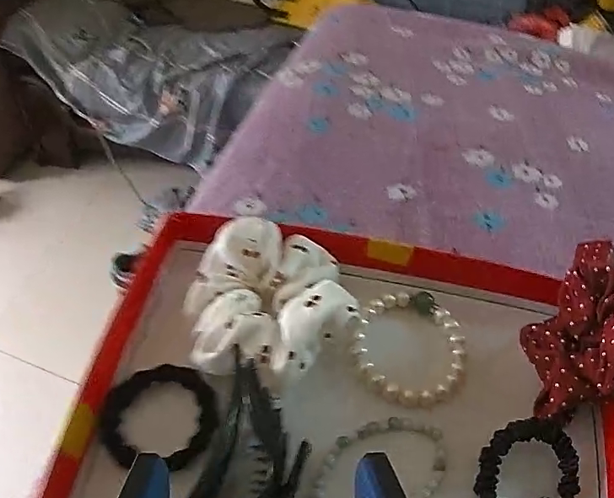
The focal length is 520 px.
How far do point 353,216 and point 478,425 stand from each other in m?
0.164

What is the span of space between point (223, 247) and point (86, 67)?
4.284 feet

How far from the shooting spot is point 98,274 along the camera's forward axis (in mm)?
1322

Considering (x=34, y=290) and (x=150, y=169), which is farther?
(x=150, y=169)

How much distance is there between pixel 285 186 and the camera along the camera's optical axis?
362 mm

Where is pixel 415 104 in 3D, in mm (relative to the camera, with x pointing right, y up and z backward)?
(100, 134, -460)

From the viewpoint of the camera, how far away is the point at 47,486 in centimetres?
18.1

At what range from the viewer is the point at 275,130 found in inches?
16.30

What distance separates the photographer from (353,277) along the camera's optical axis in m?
0.292

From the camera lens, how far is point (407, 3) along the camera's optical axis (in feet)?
4.697

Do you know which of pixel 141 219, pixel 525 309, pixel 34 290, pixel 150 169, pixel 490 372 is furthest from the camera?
pixel 150 169

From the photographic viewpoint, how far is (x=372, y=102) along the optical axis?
45.6 cm

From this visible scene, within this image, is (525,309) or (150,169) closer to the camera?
(525,309)

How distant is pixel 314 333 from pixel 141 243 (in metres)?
1.260

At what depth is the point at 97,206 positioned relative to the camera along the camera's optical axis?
1.510 metres

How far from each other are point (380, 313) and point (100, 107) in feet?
4.291

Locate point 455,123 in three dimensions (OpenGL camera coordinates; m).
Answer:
(0.133, 0.115, -0.444)

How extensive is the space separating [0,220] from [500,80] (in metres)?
1.547

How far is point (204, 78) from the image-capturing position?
4.067 ft

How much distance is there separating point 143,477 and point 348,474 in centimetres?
14.0

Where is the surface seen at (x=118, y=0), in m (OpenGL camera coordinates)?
(-0.581, 0.831, -1.471)

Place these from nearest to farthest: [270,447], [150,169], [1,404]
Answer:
[270,447], [1,404], [150,169]

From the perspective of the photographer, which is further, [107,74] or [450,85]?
[107,74]
